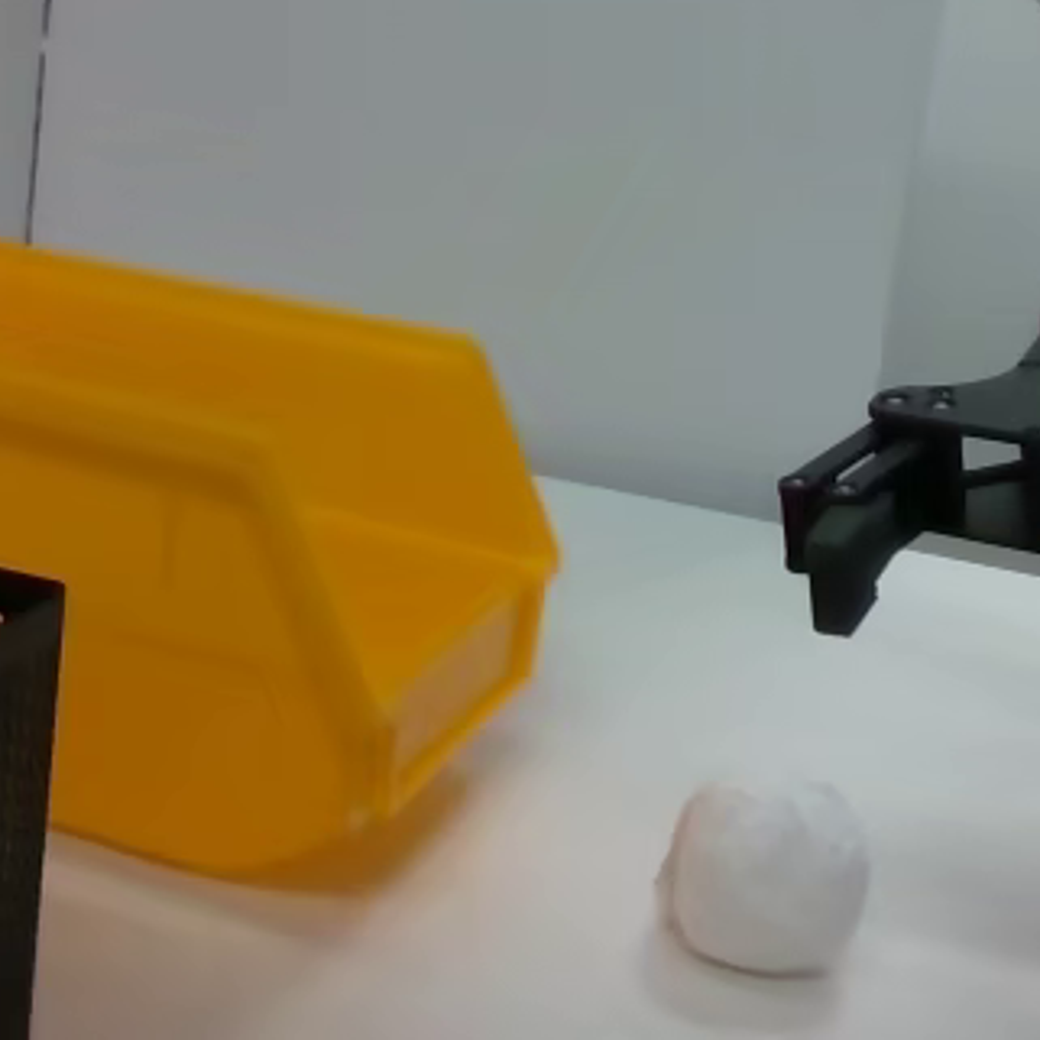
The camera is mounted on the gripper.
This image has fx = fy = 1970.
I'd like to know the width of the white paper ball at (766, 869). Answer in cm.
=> 4.9 cm
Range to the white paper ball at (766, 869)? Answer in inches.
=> 18.8 in
